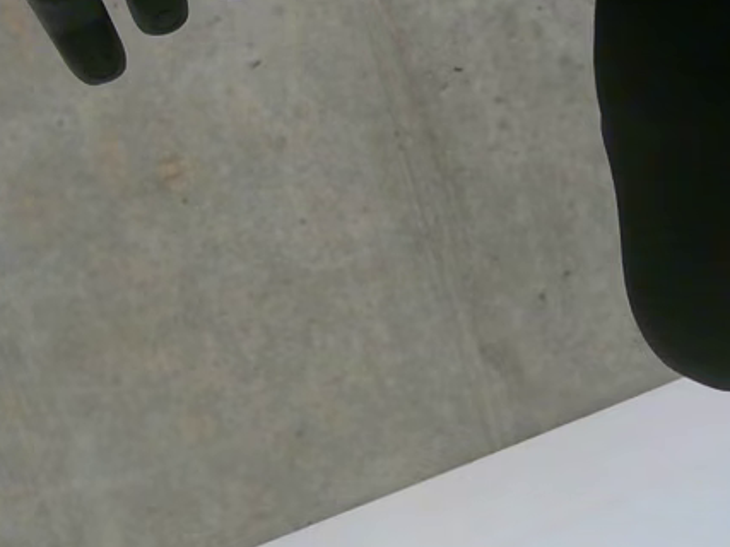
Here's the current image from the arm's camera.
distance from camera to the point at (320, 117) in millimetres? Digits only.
705

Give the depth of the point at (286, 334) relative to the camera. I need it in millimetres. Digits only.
722

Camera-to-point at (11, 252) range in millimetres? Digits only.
662

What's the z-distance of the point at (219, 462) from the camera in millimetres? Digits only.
722

